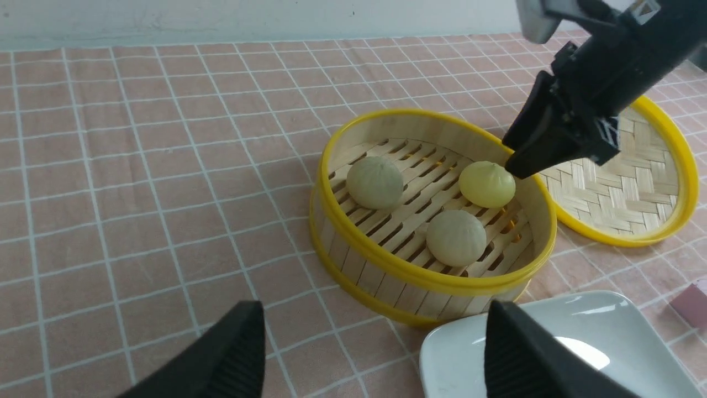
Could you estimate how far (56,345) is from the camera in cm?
33.3

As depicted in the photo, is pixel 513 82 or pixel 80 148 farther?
pixel 513 82

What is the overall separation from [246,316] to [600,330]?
0.42 metres

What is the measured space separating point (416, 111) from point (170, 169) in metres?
0.25

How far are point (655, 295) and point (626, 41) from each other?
28.1 centimetres

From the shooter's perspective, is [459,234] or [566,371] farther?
[459,234]

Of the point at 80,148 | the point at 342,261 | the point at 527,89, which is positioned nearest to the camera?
the point at 342,261

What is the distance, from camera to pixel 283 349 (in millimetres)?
368

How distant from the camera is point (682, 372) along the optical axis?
0.44 m

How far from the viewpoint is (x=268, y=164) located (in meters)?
0.50

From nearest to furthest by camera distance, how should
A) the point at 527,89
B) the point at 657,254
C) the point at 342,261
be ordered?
the point at 342,261
the point at 657,254
the point at 527,89

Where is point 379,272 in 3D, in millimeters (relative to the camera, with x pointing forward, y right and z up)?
(384, 17, -52)

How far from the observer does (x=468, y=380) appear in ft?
1.22

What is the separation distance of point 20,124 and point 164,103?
131mm

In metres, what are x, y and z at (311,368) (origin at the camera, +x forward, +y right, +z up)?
(0.363, -0.033, -0.119)

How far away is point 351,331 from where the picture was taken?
1.285ft

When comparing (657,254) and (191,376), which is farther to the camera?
(657,254)

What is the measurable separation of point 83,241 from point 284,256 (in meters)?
0.16

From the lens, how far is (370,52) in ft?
2.31

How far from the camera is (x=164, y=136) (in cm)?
49.2

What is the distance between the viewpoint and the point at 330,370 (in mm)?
366

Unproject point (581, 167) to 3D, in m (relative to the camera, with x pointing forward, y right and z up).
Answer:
(0.595, 0.267, 0.045)

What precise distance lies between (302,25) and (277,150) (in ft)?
0.82
